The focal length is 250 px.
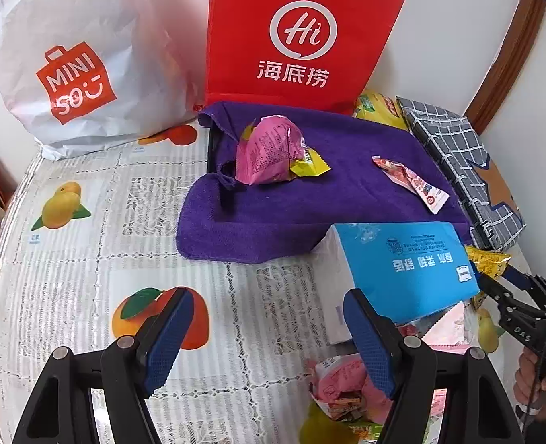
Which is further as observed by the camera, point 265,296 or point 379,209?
point 379,209

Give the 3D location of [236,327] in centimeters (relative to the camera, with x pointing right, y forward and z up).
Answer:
(-2.8, 18.1, -8.3)

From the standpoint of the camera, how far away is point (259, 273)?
211 millimetres

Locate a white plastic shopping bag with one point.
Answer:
[80, 48]

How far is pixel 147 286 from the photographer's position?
0.18 metres

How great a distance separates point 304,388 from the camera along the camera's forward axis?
6.27 inches

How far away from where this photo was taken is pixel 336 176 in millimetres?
302

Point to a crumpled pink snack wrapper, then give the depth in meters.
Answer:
(268,148), 0.225 meters

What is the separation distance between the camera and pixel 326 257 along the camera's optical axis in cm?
19.5

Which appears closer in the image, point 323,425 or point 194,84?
point 323,425

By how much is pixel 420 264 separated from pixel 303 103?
0.873 ft

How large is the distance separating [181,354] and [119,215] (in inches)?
5.86

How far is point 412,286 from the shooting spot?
16.1 cm

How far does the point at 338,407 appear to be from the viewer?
0.11 m

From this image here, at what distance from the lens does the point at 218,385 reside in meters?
0.15

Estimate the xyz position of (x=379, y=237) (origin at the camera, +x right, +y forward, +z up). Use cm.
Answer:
(8.3, 18.1, -1.2)

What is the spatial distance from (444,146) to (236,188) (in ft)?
1.14

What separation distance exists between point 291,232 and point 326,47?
0.24m

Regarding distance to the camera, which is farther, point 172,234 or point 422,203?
point 422,203
